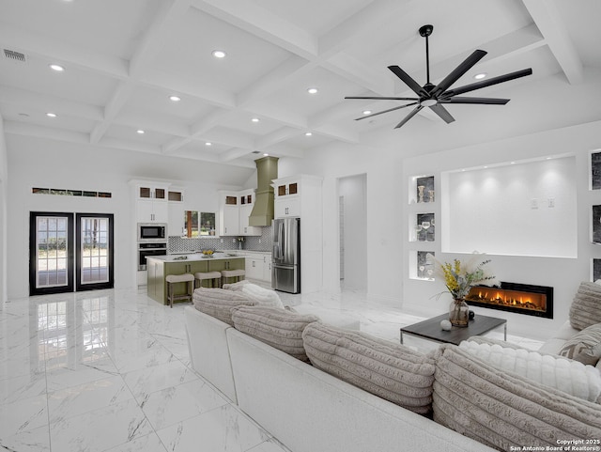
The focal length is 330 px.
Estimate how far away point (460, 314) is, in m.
3.469
